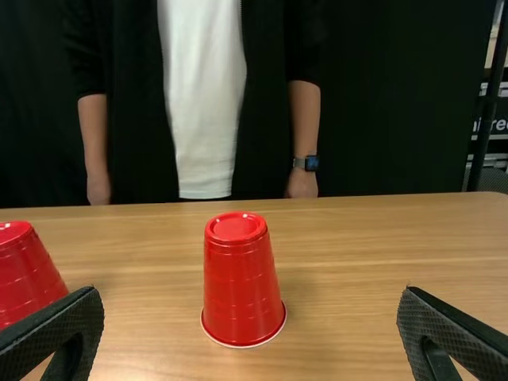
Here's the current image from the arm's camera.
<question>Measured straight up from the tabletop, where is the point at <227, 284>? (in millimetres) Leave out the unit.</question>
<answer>70</answer>
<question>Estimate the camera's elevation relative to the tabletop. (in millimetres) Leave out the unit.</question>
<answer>262</answer>
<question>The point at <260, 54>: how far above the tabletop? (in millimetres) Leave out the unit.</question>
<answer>286</answer>
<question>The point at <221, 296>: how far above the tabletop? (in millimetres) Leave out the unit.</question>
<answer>55</answer>
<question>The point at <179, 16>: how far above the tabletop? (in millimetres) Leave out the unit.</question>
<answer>360</answer>
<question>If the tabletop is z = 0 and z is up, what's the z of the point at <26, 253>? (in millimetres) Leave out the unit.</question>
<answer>94</answer>
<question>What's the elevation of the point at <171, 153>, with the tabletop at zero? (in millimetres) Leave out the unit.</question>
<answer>101</answer>
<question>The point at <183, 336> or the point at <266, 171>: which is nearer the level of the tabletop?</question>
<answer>point at <183, 336></answer>
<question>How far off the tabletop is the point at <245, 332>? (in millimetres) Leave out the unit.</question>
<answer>17</answer>
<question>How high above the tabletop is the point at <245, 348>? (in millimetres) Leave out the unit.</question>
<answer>0</answer>
